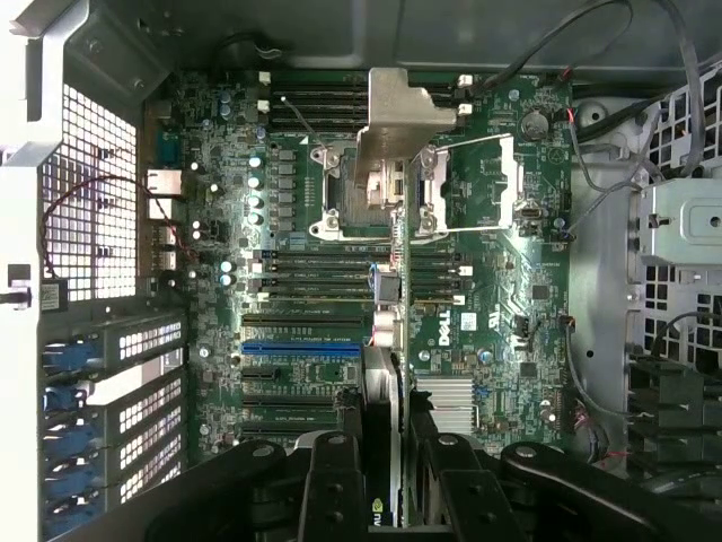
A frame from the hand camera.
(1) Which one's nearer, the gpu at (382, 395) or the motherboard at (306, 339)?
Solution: gpu
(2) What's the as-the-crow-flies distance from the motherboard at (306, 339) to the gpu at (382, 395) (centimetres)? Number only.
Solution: 19.5
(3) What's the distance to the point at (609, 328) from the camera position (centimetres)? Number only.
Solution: 34.5
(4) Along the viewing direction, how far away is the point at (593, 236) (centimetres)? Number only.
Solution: 34.5
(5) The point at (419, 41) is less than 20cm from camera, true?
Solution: No
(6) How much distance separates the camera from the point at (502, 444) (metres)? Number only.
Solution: 0.331
